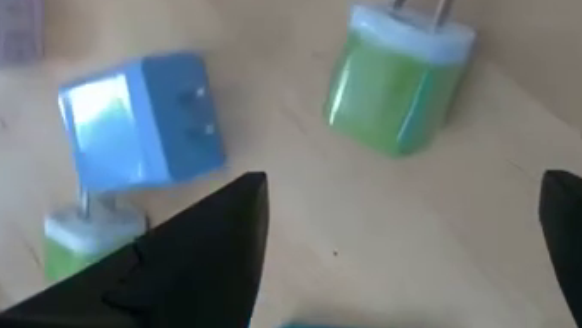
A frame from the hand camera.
How far do the fingertips need to slide left or right to match up with the blue block located at (138, 107)? -> 8.7 centimeters left
As the gripper's camera sees it, which way, up or down, to aim at the small green charger block located at (407, 50)? -> Up
With 7 centimeters more along my pointing direction, would I still be short of the small green charger block located at (407, 50)? -> No
